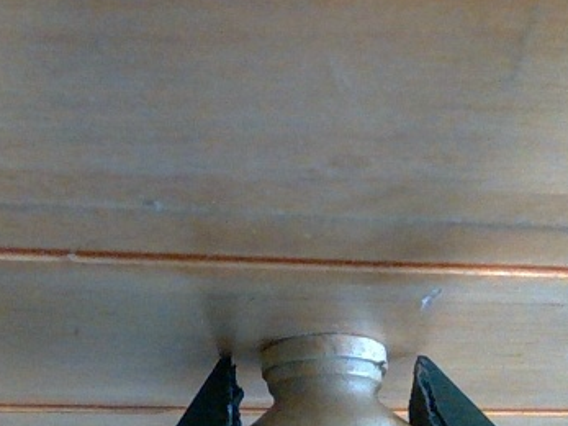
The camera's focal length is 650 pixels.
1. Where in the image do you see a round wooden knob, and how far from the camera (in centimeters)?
(329, 423), 8.3 cm
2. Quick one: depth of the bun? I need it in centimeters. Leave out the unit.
Not found
